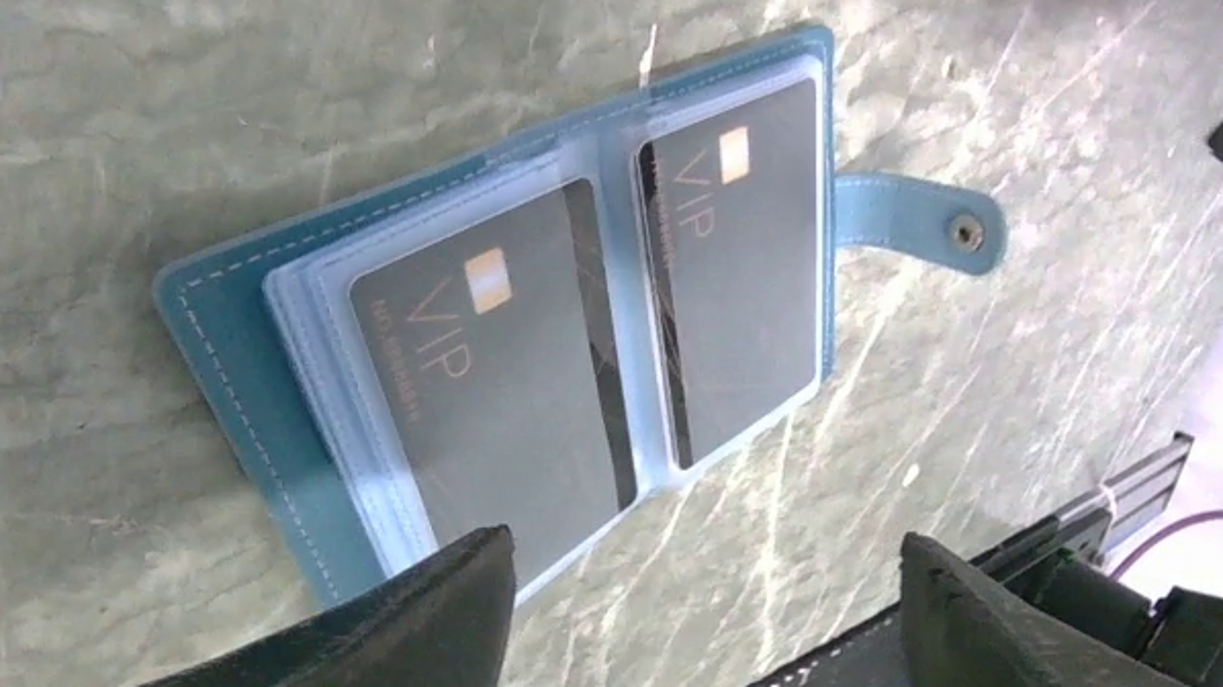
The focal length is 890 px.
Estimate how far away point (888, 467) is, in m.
0.34
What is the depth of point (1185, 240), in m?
0.50
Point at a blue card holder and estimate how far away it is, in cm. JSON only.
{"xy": [581, 234], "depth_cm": 17.4}
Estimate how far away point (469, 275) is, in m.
0.16
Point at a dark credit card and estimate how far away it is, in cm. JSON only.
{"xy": [733, 168], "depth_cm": 19.5}
